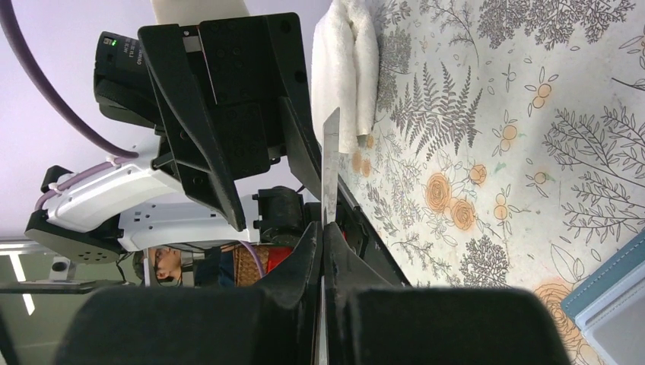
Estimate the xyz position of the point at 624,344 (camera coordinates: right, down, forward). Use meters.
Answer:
(0.150, 0.080, 0.164)

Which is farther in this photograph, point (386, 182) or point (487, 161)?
point (386, 182)

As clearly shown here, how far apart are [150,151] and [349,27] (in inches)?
11.63

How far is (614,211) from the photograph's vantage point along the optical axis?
7.03 inches

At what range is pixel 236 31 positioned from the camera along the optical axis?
193mm

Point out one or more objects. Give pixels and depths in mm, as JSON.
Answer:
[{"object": "card", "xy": [328, 163], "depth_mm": 136}]

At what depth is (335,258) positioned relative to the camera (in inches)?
3.76

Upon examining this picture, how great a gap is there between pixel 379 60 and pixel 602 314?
37.8cm

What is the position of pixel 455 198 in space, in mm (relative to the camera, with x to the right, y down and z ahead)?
(120, 11, 303)

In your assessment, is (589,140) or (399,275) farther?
(399,275)

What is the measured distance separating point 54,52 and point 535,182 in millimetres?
761

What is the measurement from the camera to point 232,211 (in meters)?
0.161

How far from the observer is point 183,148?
0.638 feet

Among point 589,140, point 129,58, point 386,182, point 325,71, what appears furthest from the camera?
point 325,71

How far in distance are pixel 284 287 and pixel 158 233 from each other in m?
0.447

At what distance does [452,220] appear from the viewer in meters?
0.306

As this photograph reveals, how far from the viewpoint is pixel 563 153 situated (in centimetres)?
20.6

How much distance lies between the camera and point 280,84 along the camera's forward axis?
7.85 inches
